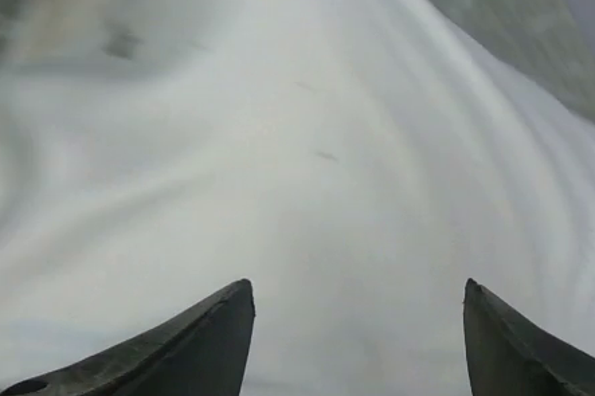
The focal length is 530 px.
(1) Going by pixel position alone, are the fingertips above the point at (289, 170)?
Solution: No.
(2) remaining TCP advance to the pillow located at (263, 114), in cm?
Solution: About 12.8 cm along the axis.
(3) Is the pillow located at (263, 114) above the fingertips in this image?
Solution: Yes.
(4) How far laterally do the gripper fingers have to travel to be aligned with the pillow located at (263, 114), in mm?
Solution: 50 mm left to line up with the pillow located at (263, 114).
